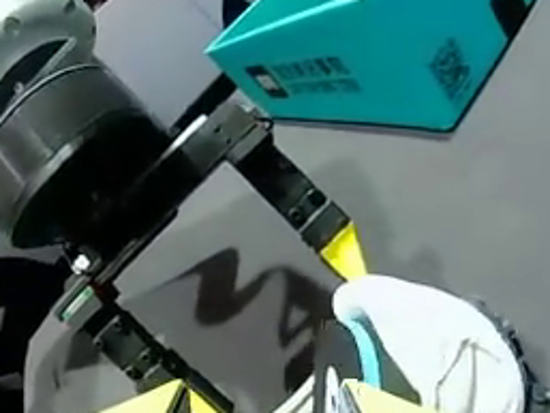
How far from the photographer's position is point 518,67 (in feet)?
1.155

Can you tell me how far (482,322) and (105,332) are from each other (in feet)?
0.546

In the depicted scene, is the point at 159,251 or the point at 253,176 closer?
the point at 253,176

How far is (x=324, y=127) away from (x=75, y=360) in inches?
18.88

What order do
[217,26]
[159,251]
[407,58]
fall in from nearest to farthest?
1. [407,58]
2. [159,251]
3. [217,26]

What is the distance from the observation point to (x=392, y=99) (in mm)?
390

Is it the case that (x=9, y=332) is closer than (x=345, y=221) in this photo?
No

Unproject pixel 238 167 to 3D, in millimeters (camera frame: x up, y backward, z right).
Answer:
(17, -197, -16)

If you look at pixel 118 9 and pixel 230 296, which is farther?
pixel 118 9

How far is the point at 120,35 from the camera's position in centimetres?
232.3

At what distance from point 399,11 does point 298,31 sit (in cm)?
11.2

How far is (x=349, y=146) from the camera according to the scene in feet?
1.527

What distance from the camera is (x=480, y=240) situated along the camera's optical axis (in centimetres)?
27.5

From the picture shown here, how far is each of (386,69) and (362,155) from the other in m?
0.102

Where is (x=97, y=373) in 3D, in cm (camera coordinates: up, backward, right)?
(-21.3, -52.2, -22.7)

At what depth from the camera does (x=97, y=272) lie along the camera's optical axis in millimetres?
204

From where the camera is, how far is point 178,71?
253.8cm

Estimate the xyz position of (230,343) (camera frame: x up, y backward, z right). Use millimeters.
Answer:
(-120, -387, -39)

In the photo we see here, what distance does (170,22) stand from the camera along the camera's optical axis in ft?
8.009

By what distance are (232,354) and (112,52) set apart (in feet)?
7.721

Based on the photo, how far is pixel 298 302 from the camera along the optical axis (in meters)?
0.363

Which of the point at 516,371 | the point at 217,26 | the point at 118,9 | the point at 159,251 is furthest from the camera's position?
the point at 217,26

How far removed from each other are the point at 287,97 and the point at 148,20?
2178mm
